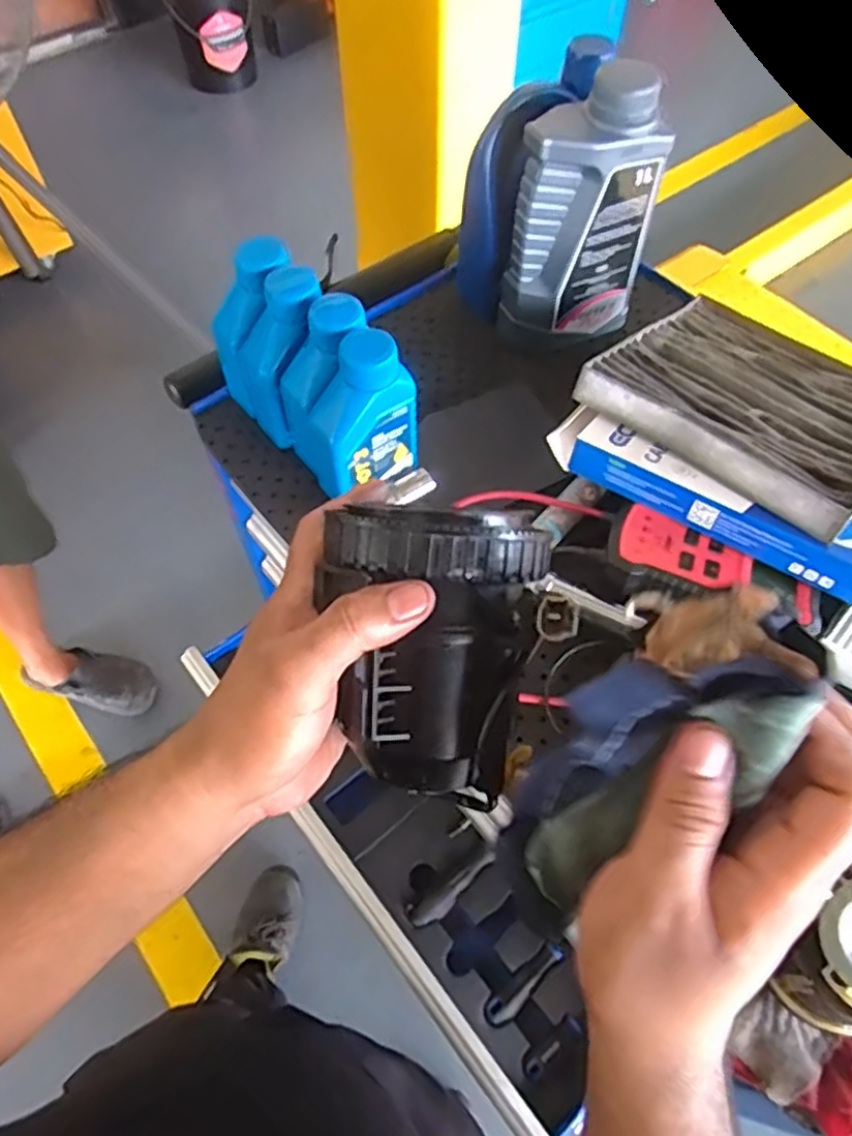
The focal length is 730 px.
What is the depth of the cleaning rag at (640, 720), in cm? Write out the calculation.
Edges: (516, 902), (815, 641)
True span ≈ 13.6 cm
Apparent span = √((815 - 516)² + (902 - 641)²) = 397 px
Distance = focal length · true span / apparent span = 730 · 13.6 / 397 = 25.0 cm
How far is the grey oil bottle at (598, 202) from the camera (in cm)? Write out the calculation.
Edges: (611, 59), (567, 345)
True span ≈ 24.3 cm
Apparent span = √((611 - 567)² + (345 - 59)²) = 289 px
Distance = focal length · true span / apparent span = 730 · 24.3 / 289 = 61.4 cm
